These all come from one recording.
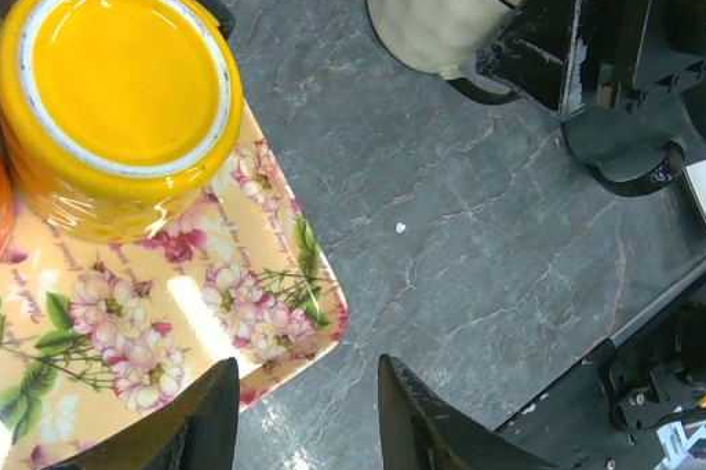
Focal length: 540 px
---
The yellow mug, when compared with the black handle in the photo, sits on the left.
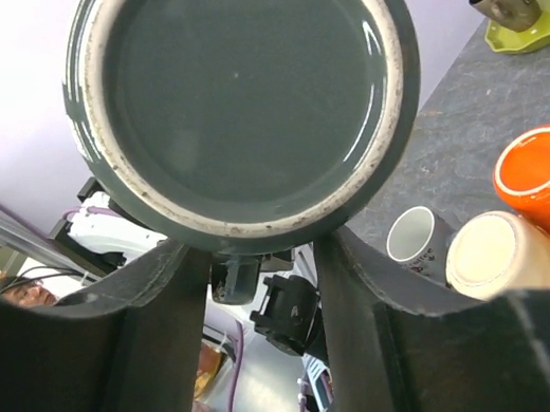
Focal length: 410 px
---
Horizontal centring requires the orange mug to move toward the left.
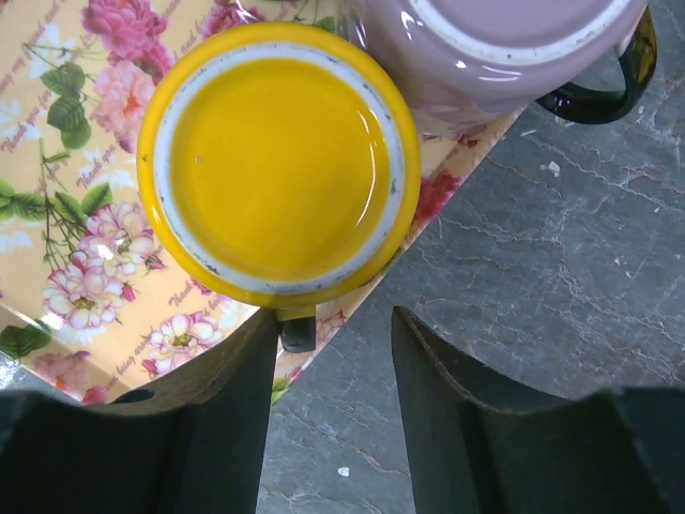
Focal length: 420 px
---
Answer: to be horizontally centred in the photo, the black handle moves left.
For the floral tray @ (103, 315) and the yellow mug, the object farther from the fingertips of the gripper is the floral tray.
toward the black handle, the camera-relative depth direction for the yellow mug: farther
